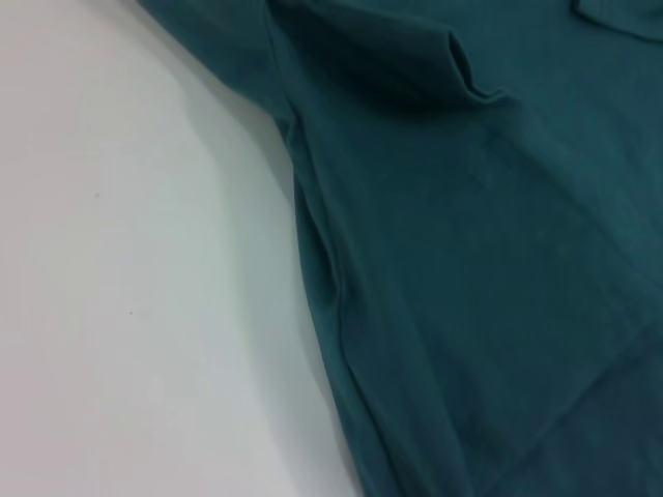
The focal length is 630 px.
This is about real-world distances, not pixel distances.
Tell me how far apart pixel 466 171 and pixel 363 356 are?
97 mm

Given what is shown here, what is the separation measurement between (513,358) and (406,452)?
0.055m

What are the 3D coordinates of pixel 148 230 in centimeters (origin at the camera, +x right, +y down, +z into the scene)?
(-6.4, -0.8, 22.9)

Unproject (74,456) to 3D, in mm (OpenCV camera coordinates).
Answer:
(-76, 62, 195)

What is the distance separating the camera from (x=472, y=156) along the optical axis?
27.1 centimetres

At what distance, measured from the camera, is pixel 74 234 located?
8.75 inches

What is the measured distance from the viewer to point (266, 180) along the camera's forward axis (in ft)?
0.814

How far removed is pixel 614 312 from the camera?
25.1 centimetres

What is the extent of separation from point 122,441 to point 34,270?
6.5 cm

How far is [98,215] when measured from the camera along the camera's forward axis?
0.745 feet

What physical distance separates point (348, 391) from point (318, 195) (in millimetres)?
75

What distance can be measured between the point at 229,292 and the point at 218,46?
0.337ft

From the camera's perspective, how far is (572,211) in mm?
266

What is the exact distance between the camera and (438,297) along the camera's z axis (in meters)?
0.240

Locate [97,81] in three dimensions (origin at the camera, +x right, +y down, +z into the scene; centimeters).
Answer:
(-8.9, -6.7, 24.9)

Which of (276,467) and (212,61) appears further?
(212,61)

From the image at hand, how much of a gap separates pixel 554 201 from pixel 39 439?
0.698ft

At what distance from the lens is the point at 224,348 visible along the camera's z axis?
0.218 metres

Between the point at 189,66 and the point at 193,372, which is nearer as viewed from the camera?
the point at 193,372

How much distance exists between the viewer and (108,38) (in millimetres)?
258
